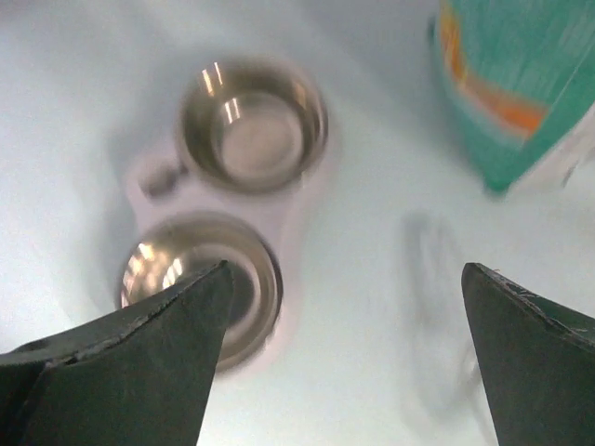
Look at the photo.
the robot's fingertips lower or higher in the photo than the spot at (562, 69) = lower
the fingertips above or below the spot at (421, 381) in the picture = above
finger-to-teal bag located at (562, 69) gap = 7.2 inches
